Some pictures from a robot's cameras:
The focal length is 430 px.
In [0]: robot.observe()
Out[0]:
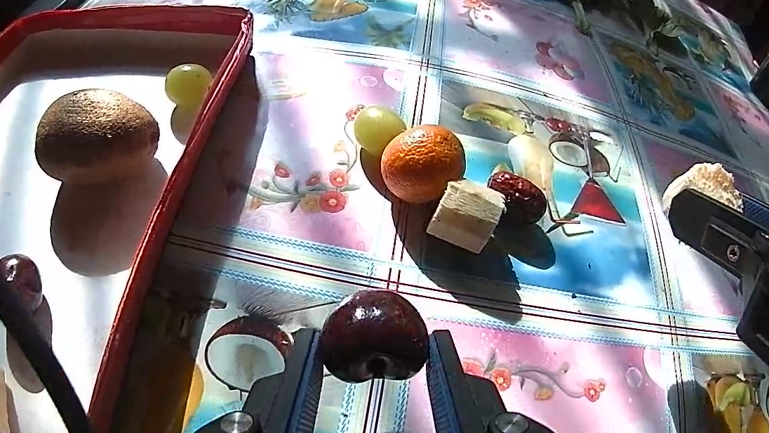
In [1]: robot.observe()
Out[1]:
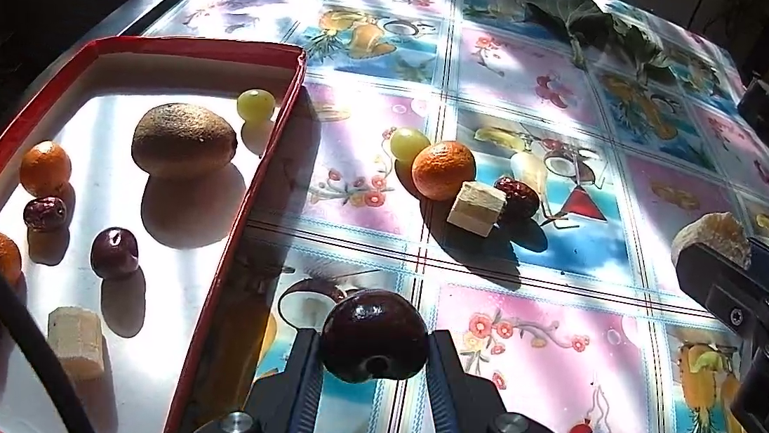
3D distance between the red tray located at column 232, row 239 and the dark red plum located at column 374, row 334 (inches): 4
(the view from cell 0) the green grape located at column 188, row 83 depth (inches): 8
